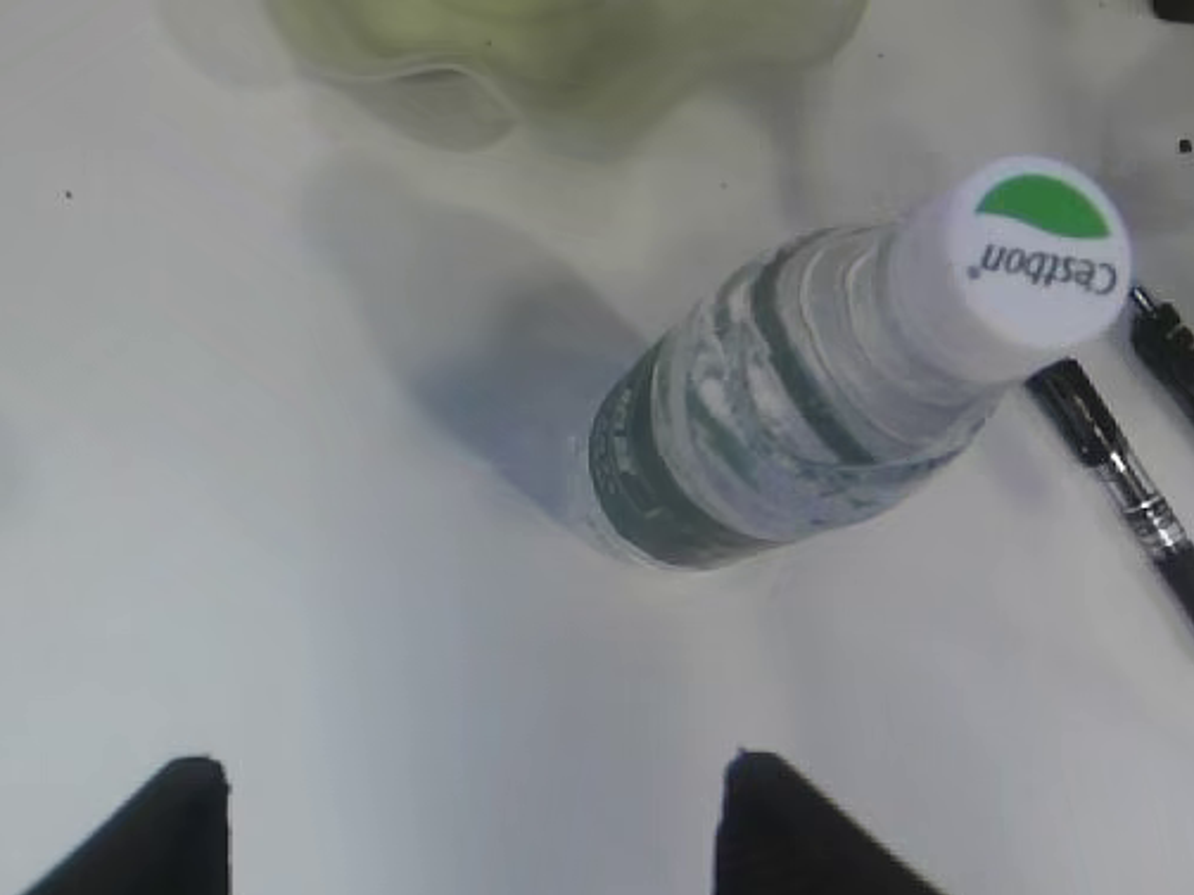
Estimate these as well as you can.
Prompt: teleop here, will the bottle at <858, 354> fit between the pads at 30 mm open? Reply YES or NO.
Response: NO

Prompt: What depth does the camera see the pen at <1062, 385> at? Report lengths in millimeters.
Response: The camera is 359 mm from the pen at <1062, 385>.

Prompt: Please tell me the depth of the bottle at <858, 354> as seen from the camera. Report lengths in millimeters.
Response: 196 mm from the camera.

